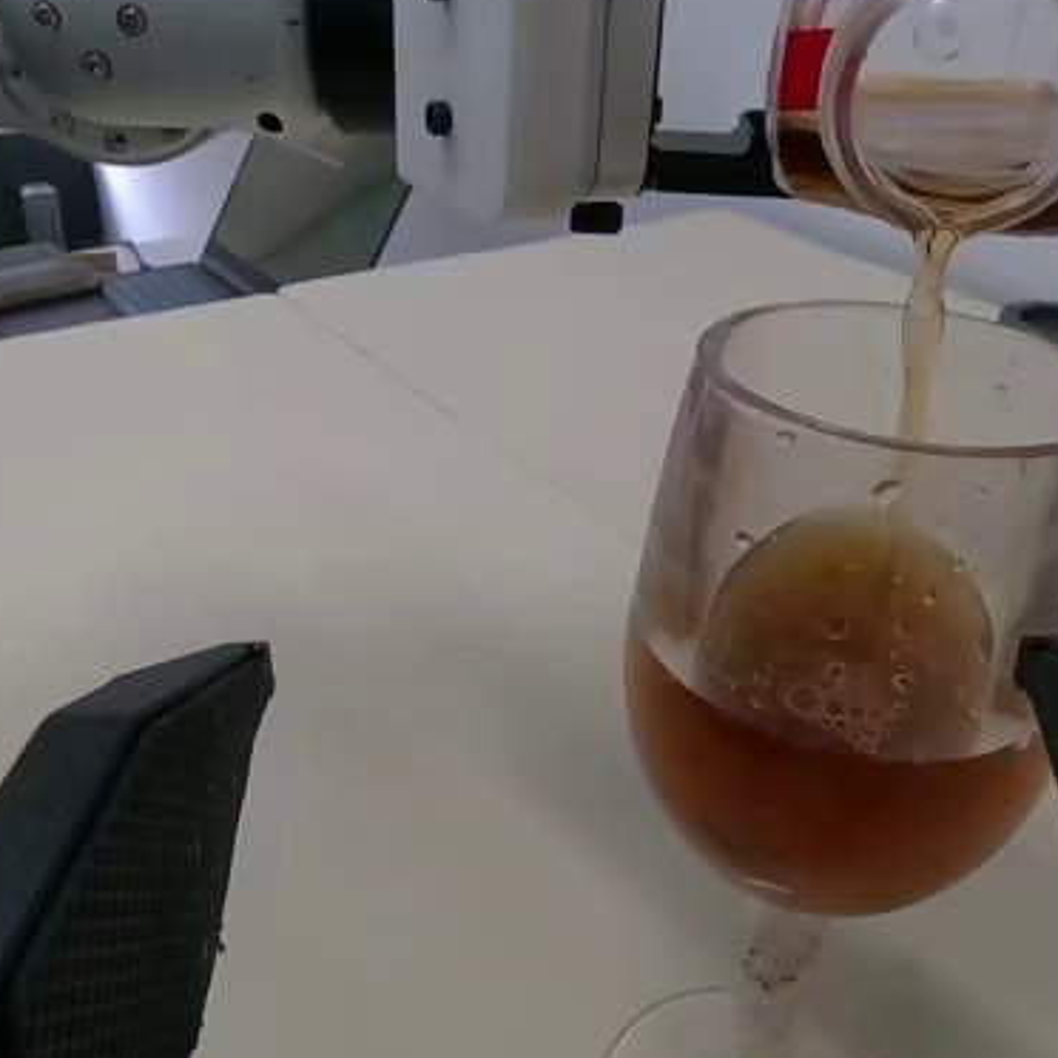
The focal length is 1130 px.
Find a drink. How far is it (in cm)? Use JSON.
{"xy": [817, 743], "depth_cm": 15.4}
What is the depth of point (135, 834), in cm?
7.1
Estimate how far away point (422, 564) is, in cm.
42.2
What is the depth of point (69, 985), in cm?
6.3
